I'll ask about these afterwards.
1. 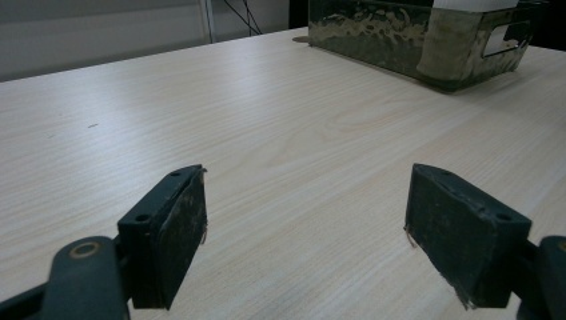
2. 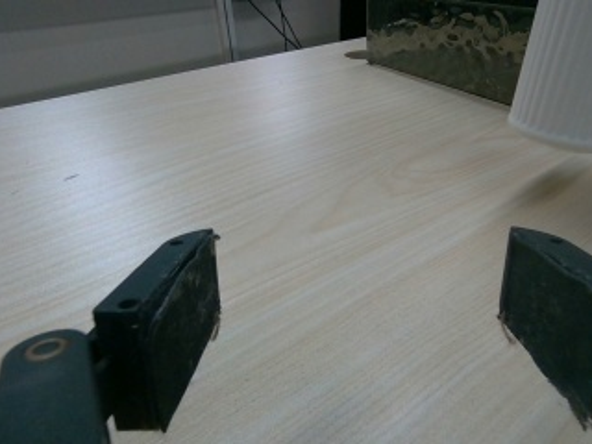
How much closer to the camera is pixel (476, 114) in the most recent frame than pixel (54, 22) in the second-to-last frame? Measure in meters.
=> 0.803 metres
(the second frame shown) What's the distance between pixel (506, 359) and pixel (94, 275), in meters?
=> about 0.191 metres
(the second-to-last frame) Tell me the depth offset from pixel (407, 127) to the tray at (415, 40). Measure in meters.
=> about 0.065 metres
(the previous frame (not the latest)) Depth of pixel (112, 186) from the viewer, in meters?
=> about 0.206 metres
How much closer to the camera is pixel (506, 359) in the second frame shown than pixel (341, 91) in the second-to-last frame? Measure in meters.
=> 0.201 metres
